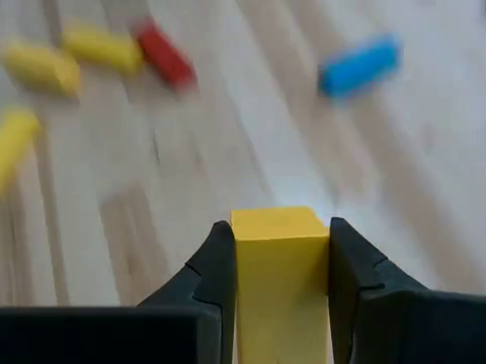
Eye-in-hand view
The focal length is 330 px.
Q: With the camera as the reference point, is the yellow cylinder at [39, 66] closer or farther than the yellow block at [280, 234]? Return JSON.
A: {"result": "farther"}
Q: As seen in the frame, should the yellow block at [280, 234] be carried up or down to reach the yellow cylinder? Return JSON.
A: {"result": "up"}
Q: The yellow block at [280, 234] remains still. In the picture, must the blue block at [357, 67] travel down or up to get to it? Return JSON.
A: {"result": "down"}
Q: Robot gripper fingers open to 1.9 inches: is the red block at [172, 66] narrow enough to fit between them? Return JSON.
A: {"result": true}
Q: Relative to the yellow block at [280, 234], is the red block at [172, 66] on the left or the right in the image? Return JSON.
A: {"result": "left"}
